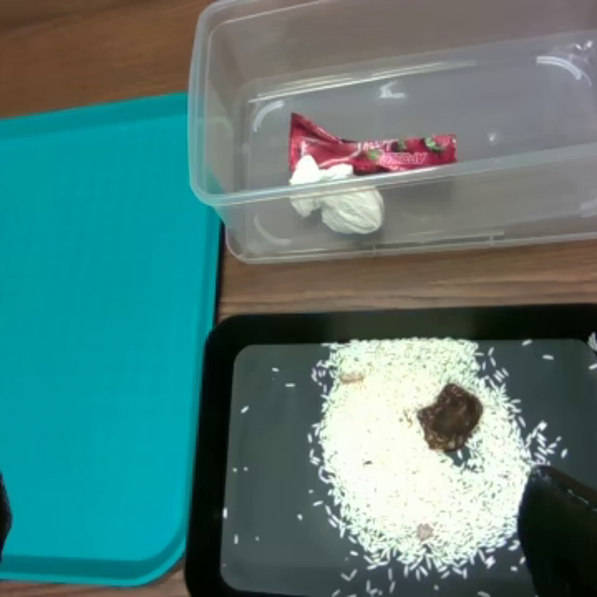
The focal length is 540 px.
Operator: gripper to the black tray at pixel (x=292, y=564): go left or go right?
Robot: Right.
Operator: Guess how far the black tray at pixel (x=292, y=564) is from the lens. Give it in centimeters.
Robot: ~34.3 cm.
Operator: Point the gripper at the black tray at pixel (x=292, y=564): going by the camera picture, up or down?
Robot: Down.
